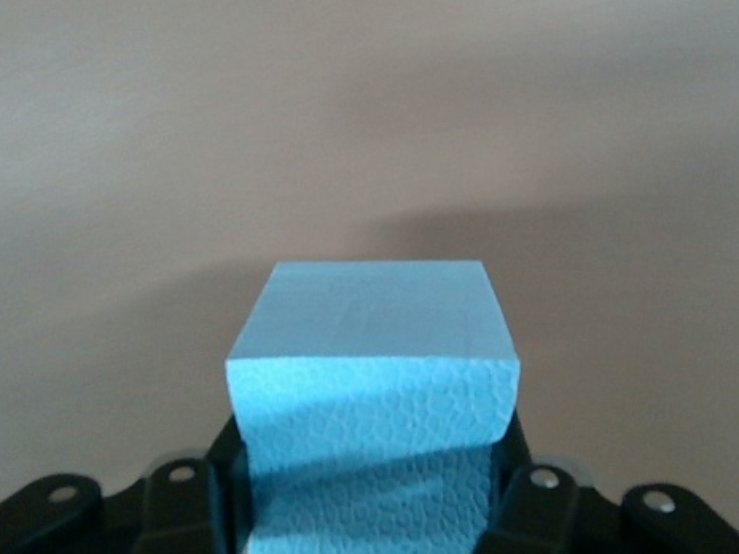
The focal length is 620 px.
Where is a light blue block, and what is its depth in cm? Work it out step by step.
Location: (371, 371)
Edge pixels: (239, 424), (507, 424)
Apparent span = 507 − 239 = 268 px
Actual span ≈ 5.4 cm
Depth = focal length × actual span ÷ apparent span = 620 × 5.4 ÷ 268 = 12.5 cm
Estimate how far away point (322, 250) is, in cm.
23.7
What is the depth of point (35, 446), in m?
0.24
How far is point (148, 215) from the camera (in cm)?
22.7
